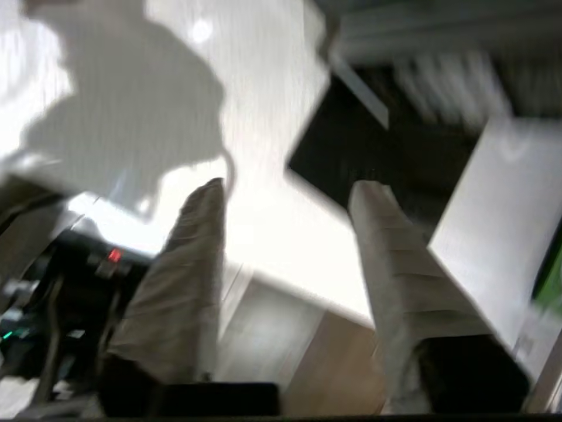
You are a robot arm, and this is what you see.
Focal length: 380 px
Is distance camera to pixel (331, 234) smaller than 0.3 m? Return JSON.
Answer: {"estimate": false}
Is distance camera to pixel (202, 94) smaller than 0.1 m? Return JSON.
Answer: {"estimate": false}
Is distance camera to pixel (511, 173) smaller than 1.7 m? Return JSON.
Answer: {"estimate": true}
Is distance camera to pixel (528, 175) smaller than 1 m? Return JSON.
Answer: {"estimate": true}
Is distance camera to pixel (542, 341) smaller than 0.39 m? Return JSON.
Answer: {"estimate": false}
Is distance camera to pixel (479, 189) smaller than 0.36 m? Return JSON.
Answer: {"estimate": false}
